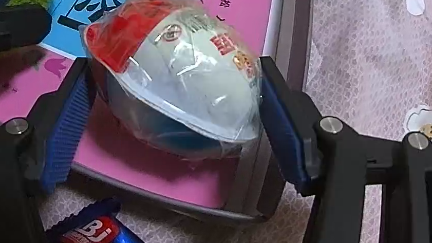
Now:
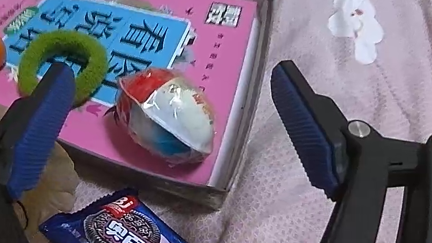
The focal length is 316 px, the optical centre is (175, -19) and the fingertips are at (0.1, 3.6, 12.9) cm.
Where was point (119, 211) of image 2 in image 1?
out of view
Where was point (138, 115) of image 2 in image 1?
[119, 92]
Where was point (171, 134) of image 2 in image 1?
[177, 122]
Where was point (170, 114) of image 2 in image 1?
[171, 85]
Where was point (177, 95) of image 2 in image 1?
[184, 42]
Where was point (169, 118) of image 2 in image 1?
[171, 94]
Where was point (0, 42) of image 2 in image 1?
out of view
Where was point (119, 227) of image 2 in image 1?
out of view
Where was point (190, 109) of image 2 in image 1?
[211, 67]
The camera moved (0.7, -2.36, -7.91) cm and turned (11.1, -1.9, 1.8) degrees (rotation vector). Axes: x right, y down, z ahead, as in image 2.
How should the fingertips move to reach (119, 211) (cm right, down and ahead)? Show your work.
Match in image 1: out of view, so can't triangulate
Depth ≈ 13.3 cm
Right of the camera ≈ -3.0 cm
Down from the camera ≈ 12.2 cm
From the fingertips = (right, down, depth) − fingertips = (-3.0, 12.2, 13.3) − (0.1, 3.6, 12.9) = (-3.1, 8.6, 0.4) cm
If I closed now, would that point be between the fingertips? no
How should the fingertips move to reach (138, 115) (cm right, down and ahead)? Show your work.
Match in image 1: (119, 92)
Lens distortion: too large to triangulate
Depth ≈ 16.6 cm
Right of the camera ≈ -2.1 cm
Down from the camera ≈ 7.5 cm
From the fingertips = (right, down, depth) − fingertips = (-2.1, 7.5, 16.6) − (0.1, 3.6, 12.9) = (-2.2, 3.9, 3.7) cm
If I closed now, would that point be between the fingertips? no
